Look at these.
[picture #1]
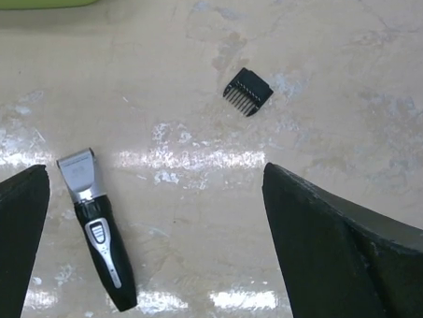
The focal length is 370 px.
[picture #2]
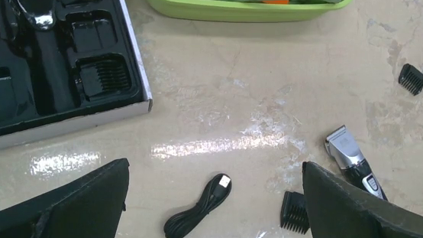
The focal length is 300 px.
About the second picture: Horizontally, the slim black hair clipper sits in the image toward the right.
